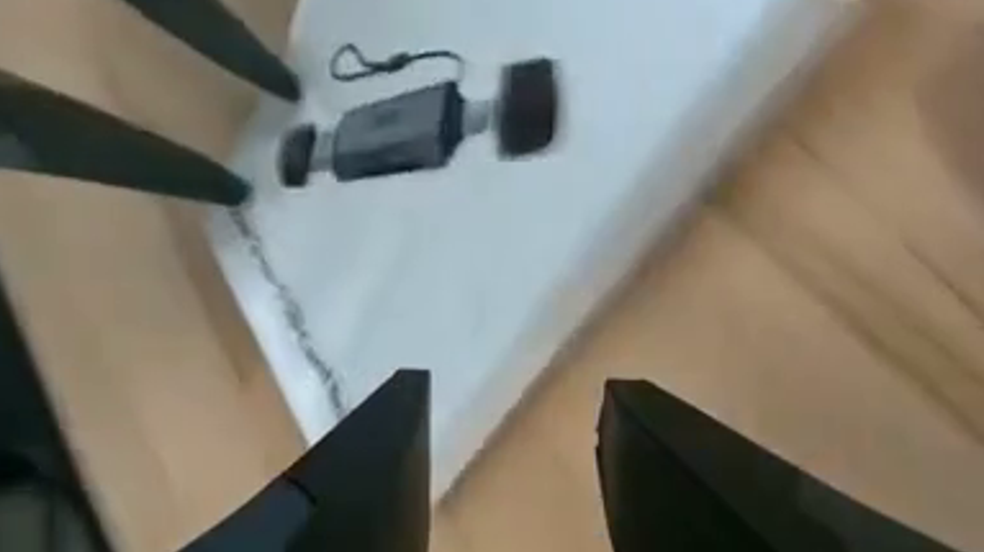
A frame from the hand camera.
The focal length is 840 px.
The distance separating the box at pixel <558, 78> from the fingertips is 2.2 in.
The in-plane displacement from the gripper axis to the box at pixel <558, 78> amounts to 0.3 in to the right and 1.4 in up.
